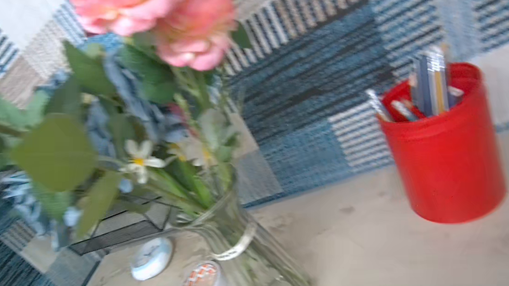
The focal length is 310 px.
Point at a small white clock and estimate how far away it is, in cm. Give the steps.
Position in the image: (151, 257)
Edge pixels: (133, 277), (170, 239)
Size in pixels = √((170 − 133)² + (277 − 239)²) = 53 px
Real size ≈ 11.6 cm
Depth = focal length × real size ÷ size in pixels = 310 × 11.6 ÷ 53 = 67.8 cm
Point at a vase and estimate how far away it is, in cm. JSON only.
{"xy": [257, 279], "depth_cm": 39.0}
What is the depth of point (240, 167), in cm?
66.9
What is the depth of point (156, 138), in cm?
26.9
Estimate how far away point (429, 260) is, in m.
0.384
